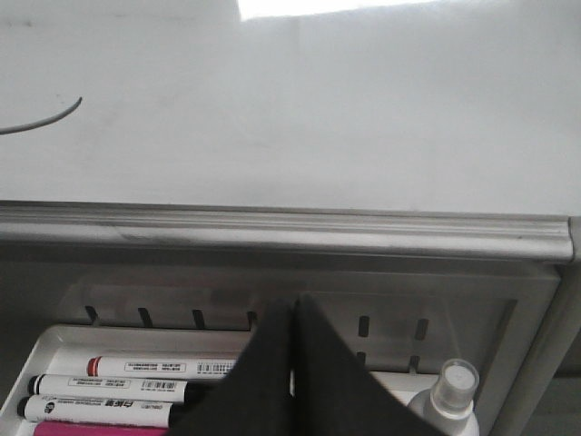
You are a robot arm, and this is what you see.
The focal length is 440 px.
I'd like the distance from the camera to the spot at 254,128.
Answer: 21.4 centimetres
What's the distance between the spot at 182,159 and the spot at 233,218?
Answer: 3.8 centimetres
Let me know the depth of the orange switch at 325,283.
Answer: The camera can't see the orange switch from here.
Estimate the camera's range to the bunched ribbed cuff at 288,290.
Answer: No bunched ribbed cuff in view, so I can't say.
